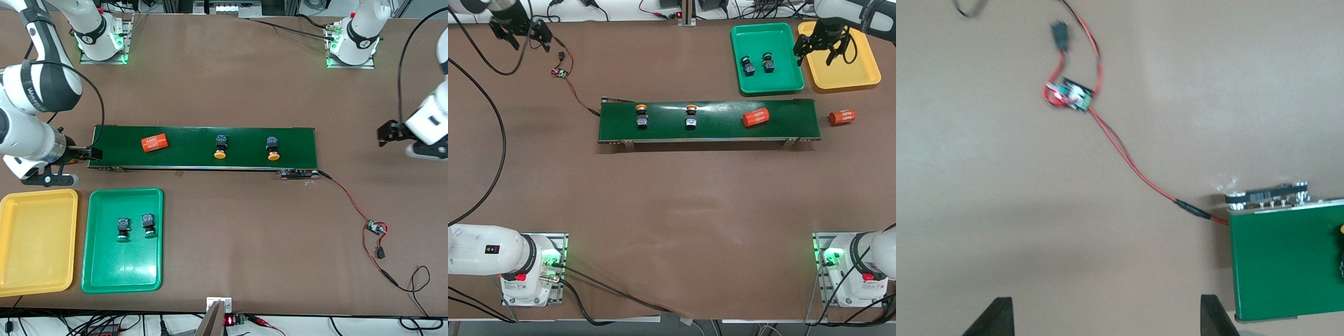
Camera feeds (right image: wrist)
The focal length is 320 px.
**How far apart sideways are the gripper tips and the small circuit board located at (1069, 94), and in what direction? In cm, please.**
About 7 cm left, I think.

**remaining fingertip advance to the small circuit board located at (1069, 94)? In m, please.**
Close to 0.31 m.

